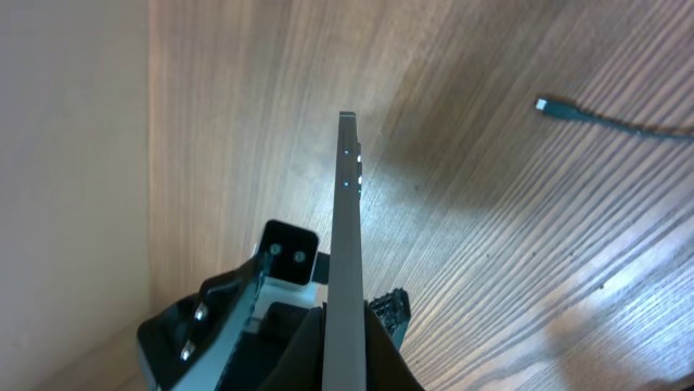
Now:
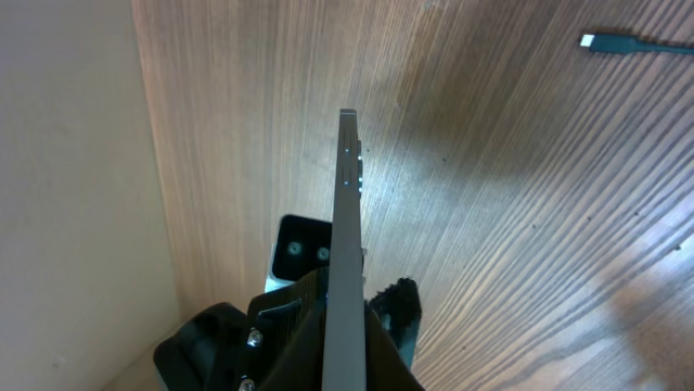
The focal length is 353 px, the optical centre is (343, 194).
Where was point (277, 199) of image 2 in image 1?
[261, 204]
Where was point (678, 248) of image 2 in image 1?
[602, 287]
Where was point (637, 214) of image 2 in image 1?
[571, 254]
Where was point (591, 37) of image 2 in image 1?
[544, 102]
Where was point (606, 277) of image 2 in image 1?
[544, 307]
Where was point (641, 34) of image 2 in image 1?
[582, 106]
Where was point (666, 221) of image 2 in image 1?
[594, 262]
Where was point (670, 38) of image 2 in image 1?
[604, 113]
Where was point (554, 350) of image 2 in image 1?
[497, 370]
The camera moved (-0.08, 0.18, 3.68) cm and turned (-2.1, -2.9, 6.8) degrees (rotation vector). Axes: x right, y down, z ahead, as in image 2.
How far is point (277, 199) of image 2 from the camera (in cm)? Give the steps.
In image 1: (261, 204)
Lens distortion: small
Without the rotation = (261, 204) rotated by (2.1, 2.9, -6.8) degrees = (281, 200)
Shift in x = 281 − 277 = 4 px, too small to triangulate
Estimated depth ≈ 48.6 cm
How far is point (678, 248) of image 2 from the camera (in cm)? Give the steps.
In image 1: (602, 287)
Lens distortion: small
Without the rotation = (602, 287) rotated by (2.1, 2.9, -6.8) degrees = (637, 243)
Shift in x = 637 − 678 = -41 px
Pixels from centre = 637 − 343 = 294 px
Depth = (focal length × move right − pixels from centre × move ahead) / shift = (353 × (-0.08) − 294 × 3.68) / (-41) = (-28.24 − 1081.92) / (-41) = -1110.16 / (-41) = 27.1 cm
